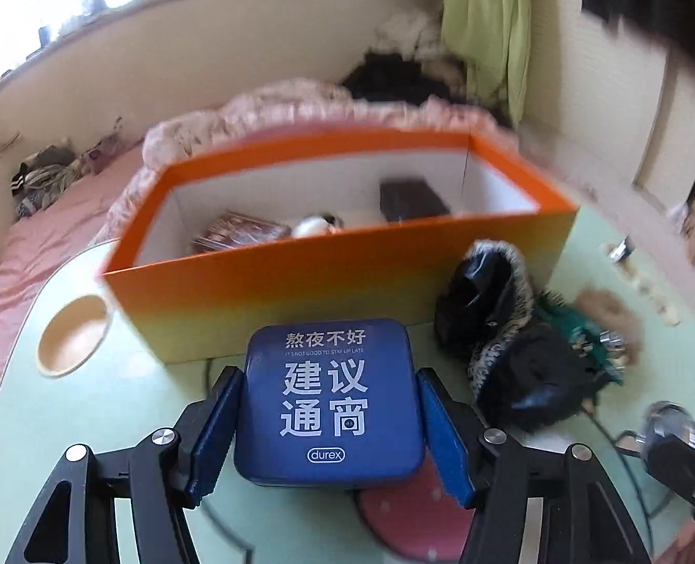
Question: I'd like to know how much farther the spot at pixel (211, 65) is than the spot at pixel (533, 367) from where the camera is. [cm] Answer in a sentence.
Answer: The extra depth of the spot at pixel (211, 65) over the spot at pixel (533, 367) is 77.6 centimeters.

Question: depth of the spot at pixel (505, 217)
[cm] Answer in a sentence.
Answer: Seen from the camera, the spot at pixel (505, 217) lies at a depth of 13.4 centimeters.

Question: how far is it the spot at pixel (312, 549) to the spot at pixel (185, 135)
[cm] Answer in a sentence.
Answer: From the spot at pixel (312, 549) to the spot at pixel (185, 135) it is 66.9 centimeters.

Question: The spot at pixel (312, 549) — depth, in cm? Answer in a sentence.
Answer: In camera coordinates, the spot at pixel (312, 549) has a depth of 9.4 centimeters.

Question: How far away does the spot at pixel (169, 330) sit from the point where this was shot, in cm? Answer in a sentence.
Answer: The spot at pixel (169, 330) lies at roughly 14.0 centimeters from the camera.

Question: Could you figure out which of the spot at pixel (300, 389) and the spot at pixel (185, 135) is farther away? Answer in a sentence.
Answer: Of the spot at pixel (300, 389) and the spot at pixel (185, 135), the one with the larger depth is the spot at pixel (185, 135).

